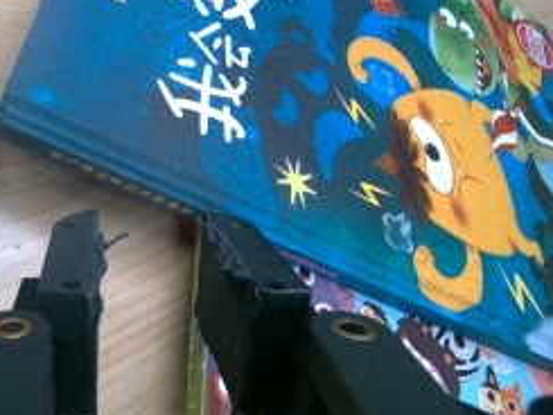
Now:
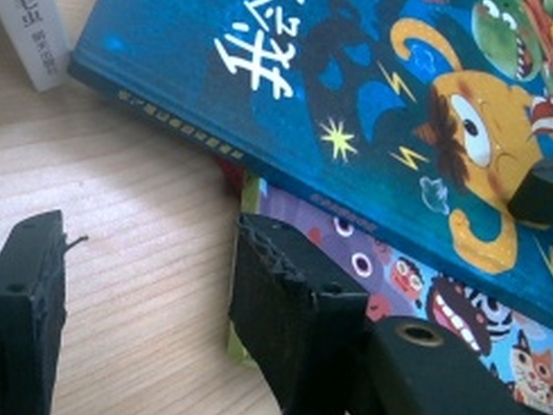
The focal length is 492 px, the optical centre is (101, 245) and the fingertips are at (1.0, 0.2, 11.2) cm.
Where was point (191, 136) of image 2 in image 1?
[134, 192]
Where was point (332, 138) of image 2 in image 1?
[289, 181]
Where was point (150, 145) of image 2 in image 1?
[94, 195]
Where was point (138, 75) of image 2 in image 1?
[73, 131]
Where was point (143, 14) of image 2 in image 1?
[76, 58]
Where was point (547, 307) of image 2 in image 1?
[514, 341]
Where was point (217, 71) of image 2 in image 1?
[162, 116]
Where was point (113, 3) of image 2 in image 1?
[42, 48]
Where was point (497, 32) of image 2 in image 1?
[455, 44]
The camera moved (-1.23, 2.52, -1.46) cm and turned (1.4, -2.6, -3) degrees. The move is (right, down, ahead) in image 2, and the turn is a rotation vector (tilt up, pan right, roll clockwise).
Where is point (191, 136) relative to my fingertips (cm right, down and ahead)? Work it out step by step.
Match in image 1: (134, 192)
Lens distortion: small
With the camera's turn undone = (134, 192) rotated by (-1.4, 2.6, 3) degrees = (159, 206)
Disparity in y = 206 - 136 = 70 px
Pixels from centre = 206 - 245 = -39 px
Depth = (focal length * move down - pixels from centre * move ahead) / disparity = (492 * 2.52 - (-39) * (-1.46)) / 70 = (1239.84 - 56.94) / 70 = 1182.9 / 70 = 16.9 cm
Right of the camera = (x - centre x) * depth / focal length = (191 - 101) * 16.9 / 492 = 3.1 cm
Down from the camera = (y - centre y) * depth / focal length = (136 - 245) * 16.9 / 492 = -3.7 cm
Offset = (right, down, depth) - fingertips = (3.1, -3.7, 16.9) - (1.0, 0.2, 11.2) = (2.1, -3.9, 5.7) cm
Is that point where the fingertips would close? no
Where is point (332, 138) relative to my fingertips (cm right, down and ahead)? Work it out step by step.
Match in image 1: (289, 181)
Lens distortion: small
With the camera's turn undone = (289, 181) rotated by (-1.4, 2.6, 3) degrees = (317, 203)
Disparity in y = 203 - 138 = 65 px
Pixels from centre = 203 - 245 = -42 px
Depth = (focal length * move down - pixels from centre * move ahead) / disparity = (492 * 2.52 - (-42) * (-1.46)) / 65 = (1239.84 - 61.32) / 65 = 1178.52 / 65 = 18.1 cm
Right of the camera = (x - centre x) * depth / focal length = (332 - 101) * 18.1 / 492 = 8.5 cm
Down from the camera = (y - centre y) * depth / focal length = (138 - 245) * 18.1 / 492 = -3.9 cm
Offset = (right, down, depth) - fingertips = (8.5, -3.9, 18.1) - (1.0, 0.2, 11.2) = (7.5, -4.1, 6.9) cm
Is that point where the fingertips would close? no
